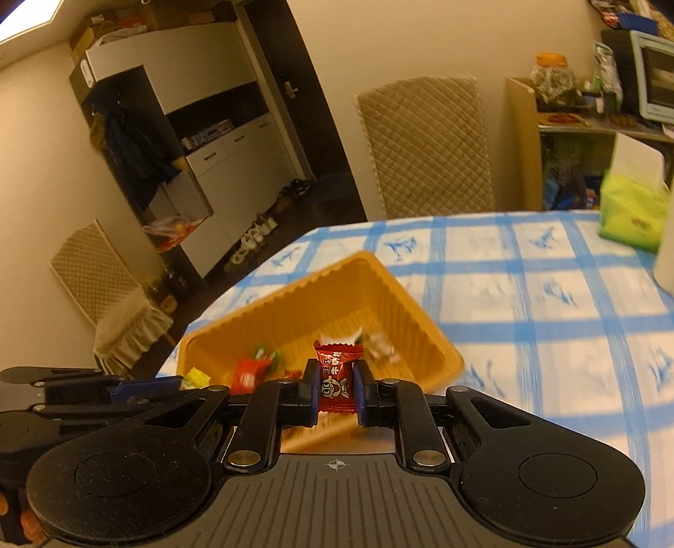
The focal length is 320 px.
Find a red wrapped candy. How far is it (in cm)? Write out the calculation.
Location: (337, 377)
Edge pixels: (332, 412), (339, 343)
Apparent size = √((339 - 332)² + (412 - 343)²) = 69 px
True size ≈ 3.2 cm
Distance from the camera = focal length × true size / apparent size = 320 × 3.2 / 69 = 14.8 cm
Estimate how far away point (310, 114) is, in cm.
273.5
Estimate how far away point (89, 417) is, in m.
0.105
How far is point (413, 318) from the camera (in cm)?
28.1
